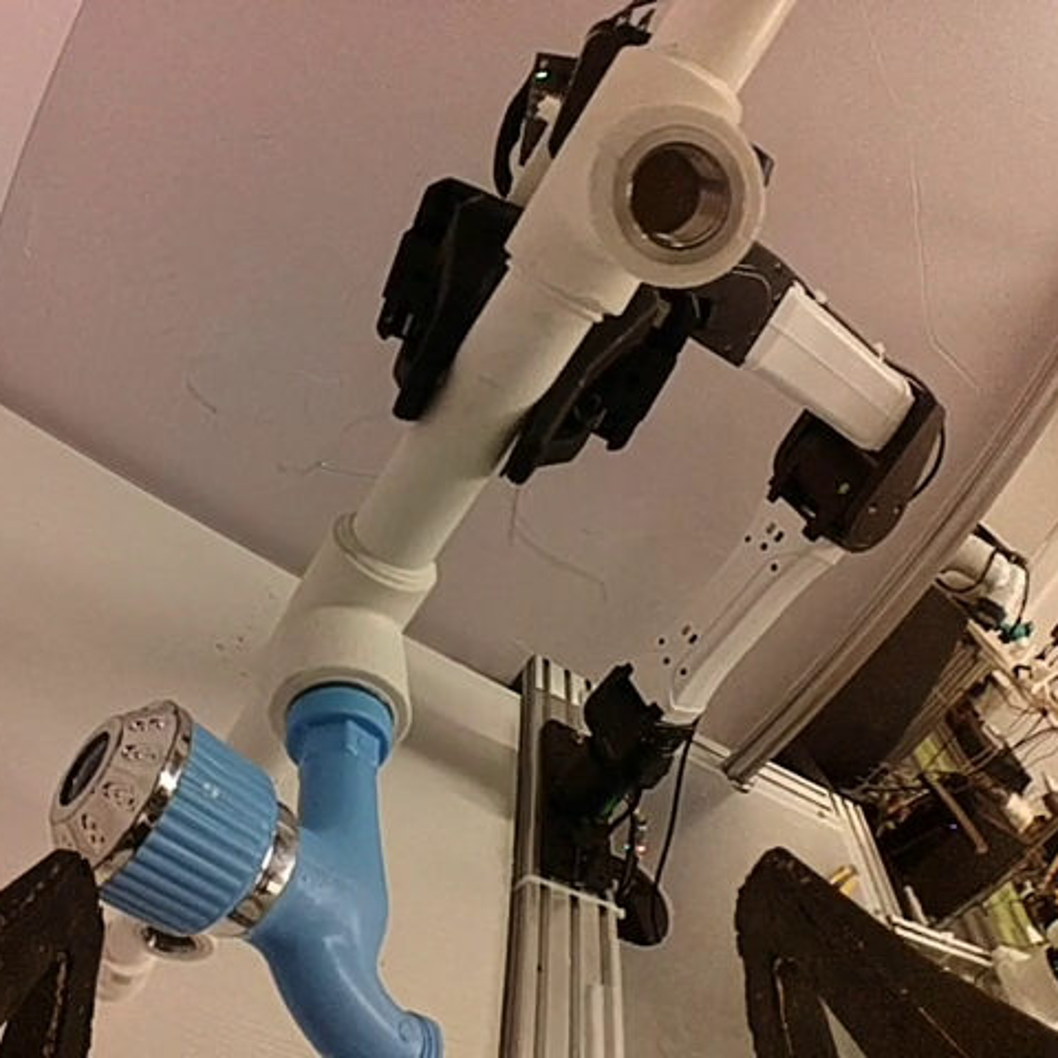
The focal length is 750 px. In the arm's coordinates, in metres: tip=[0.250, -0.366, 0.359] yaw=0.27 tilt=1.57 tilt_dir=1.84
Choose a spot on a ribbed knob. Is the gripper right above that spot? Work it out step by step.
Ribbed knob: pixel (170, 814)
Going straight down, the gripper lands at: (298, 1031)
Offset right in the picture ~ -0.035 m
Offset up in the picture ~ 0.016 m
Picture right, in the arm's axes = (cos(yaw), sin(yaw)) = (cos(0.27), sin(0.27)) = (0.964, 0.267)
Picture up, in the arm's axes = (-sin(yaw), cos(yaw)) = (-0.267, 0.964)
Move = offset right * picture right + offset up * picture up = -0.035 * (0.964, 0.267) + 0.016 * (-0.267, 0.964) = (-0.038, 0.006) m
New position = tip + move = (0.250, -0.366) + (-0.038, 0.006) = (0.212, -0.360) m
Length of the move = sqrt((-0.038)**2 + 0.006**2) = 0.038 m
Lined up (within 0.02 m)? 0.038 >= 0.02, so no
